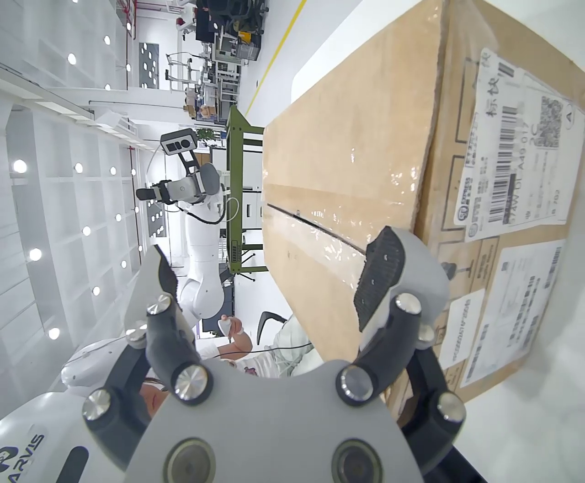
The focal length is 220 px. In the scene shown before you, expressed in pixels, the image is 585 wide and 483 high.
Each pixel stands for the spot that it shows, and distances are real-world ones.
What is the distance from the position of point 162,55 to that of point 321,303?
290.69 inches

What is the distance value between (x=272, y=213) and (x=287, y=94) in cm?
257.2

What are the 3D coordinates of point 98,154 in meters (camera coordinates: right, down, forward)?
(-4.592, -1.965, 5.260)

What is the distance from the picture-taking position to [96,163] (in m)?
5.20

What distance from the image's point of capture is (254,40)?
3.28 m

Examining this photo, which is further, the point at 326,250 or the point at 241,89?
the point at 241,89

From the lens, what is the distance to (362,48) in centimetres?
11.4

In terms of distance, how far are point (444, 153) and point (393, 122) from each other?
0.03 metres

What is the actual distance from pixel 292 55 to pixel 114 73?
18.149ft

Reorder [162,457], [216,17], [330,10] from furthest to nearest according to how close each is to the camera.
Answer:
1. [216,17]
2. [330,10]
3. [162,457]

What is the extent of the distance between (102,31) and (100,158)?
9.394 feet

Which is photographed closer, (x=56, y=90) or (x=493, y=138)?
(x=493, y=138)

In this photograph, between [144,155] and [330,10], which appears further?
[144,155]

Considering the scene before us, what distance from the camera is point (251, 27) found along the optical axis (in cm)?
314.7

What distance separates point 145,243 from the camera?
6.59m

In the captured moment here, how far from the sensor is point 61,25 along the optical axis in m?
3.39

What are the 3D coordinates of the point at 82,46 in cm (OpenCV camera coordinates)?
(-407.7, -381.5, 398.6)

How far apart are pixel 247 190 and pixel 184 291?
1431mm

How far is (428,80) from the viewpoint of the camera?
8.0cm

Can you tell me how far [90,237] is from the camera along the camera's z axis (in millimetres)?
4925

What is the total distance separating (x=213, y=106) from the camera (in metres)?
5.07

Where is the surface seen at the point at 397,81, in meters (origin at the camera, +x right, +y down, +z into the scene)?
(0.052, -0.069, 0.094)

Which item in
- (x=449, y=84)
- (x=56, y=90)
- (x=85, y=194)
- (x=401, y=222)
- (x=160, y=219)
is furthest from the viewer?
(x=160, y=219)
